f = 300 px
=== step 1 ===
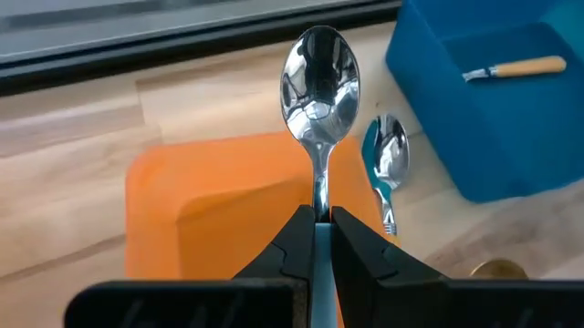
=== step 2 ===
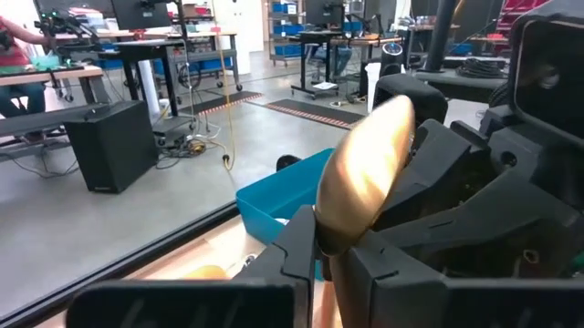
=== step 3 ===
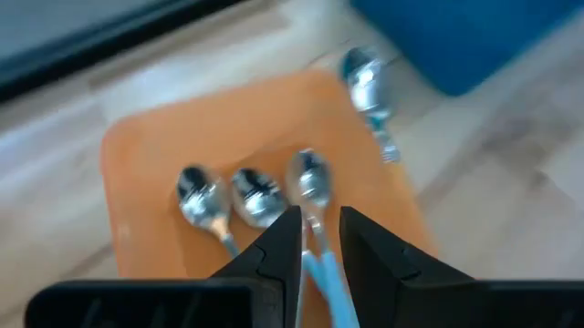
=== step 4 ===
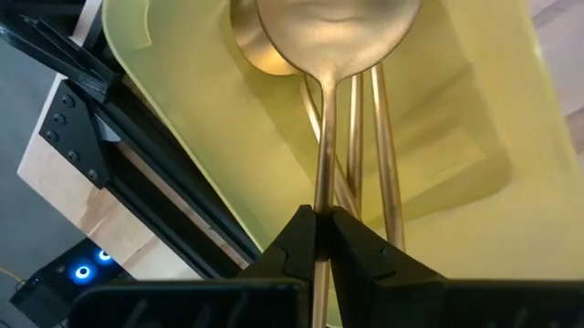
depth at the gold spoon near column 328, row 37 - 0.09 metres
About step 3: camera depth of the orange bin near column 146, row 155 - 0.16 metres
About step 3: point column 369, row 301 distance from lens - 0.07 metres
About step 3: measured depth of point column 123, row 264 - 0.17 metres
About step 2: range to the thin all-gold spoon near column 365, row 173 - 0.08 metres
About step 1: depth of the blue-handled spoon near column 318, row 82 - 0.10 metres
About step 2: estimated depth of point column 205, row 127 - 3.50 metres
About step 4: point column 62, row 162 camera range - 0.27 metres
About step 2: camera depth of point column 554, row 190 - 0.11 metres
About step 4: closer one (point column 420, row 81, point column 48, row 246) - Point column 420, row 81
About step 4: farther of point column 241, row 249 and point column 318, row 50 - Point column 241, row 249
